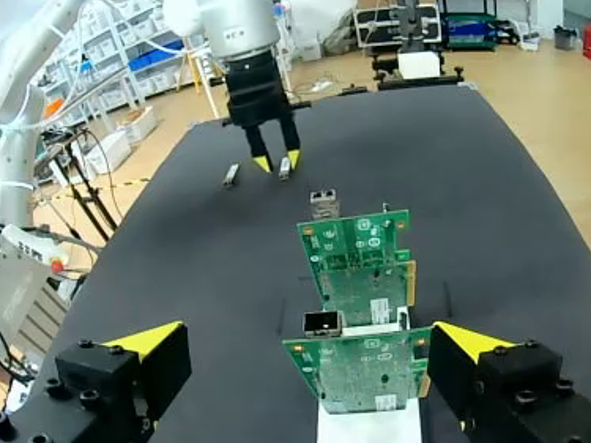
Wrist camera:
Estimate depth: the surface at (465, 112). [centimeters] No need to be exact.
About 53 centimeters.
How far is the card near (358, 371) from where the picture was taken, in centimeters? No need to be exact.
About 15 centimeters.
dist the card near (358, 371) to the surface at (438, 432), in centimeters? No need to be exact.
About 12 centimeters.
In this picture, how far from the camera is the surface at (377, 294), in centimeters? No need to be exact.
About 23 centimeters.
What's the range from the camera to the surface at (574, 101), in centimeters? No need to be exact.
About 181 centimeters.
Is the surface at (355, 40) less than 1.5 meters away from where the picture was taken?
No.
